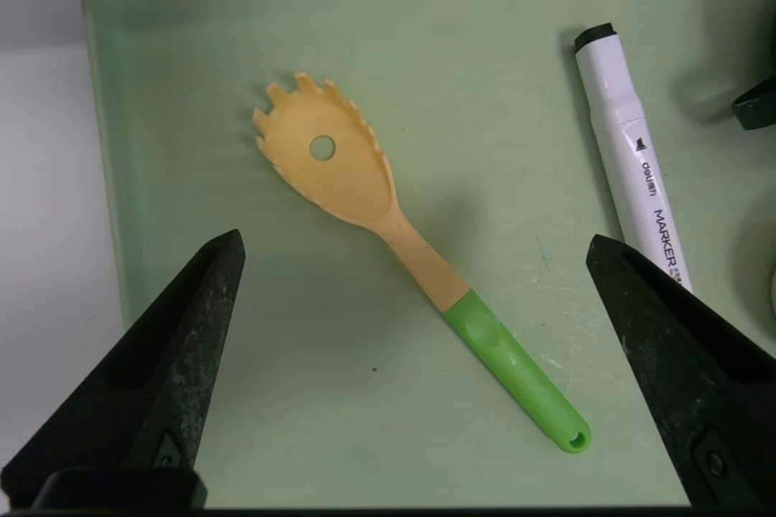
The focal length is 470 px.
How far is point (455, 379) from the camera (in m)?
0.182
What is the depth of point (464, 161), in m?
0.180
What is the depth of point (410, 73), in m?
0.178
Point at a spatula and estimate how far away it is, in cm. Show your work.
Location: (345, 182)
Endpoints: (273, 83), (559, 447)
Apparent size = sqrt((559 - 273)^2 + (447 - 83)^2) = 463 px
True size ≈ 17.4 cm
Distance = focal length * true size / apparent size = 470 * 17.4 / 463 = 17.7 cm
